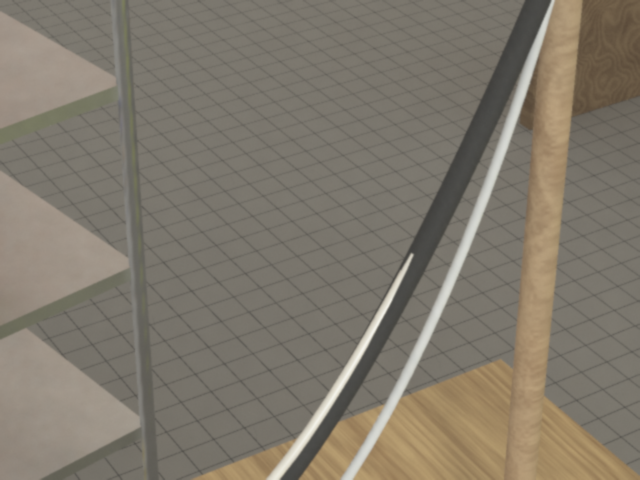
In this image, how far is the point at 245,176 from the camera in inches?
121.00

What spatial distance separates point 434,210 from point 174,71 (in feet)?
8.986

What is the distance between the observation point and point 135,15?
3680 millimetres

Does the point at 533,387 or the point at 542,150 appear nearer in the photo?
the point at 542,150

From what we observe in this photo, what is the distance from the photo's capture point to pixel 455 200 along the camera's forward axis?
2.457ft

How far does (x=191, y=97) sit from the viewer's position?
3.344 meters

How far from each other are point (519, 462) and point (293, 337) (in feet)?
5.760

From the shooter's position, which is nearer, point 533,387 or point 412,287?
point 412,287

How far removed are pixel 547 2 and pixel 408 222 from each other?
2.204m

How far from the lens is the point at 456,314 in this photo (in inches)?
106.07

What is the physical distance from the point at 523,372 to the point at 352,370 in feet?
0.456

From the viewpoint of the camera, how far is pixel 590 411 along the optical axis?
2479mm

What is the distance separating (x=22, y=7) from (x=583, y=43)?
1.307 meters

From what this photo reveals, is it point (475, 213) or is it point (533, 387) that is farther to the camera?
point (533, 387)

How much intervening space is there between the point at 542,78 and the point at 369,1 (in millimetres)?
3018

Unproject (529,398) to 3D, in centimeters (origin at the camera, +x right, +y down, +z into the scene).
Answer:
(11.1, 8.4, 86.5)

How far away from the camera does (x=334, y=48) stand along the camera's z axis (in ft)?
11.616

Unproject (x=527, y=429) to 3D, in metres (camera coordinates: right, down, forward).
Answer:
(0.111, 0.101, 0.876)

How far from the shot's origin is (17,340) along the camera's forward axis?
6.235 feet

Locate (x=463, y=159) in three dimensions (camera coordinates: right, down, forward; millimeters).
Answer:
(65, -37, 746)

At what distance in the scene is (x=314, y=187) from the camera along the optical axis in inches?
119.69
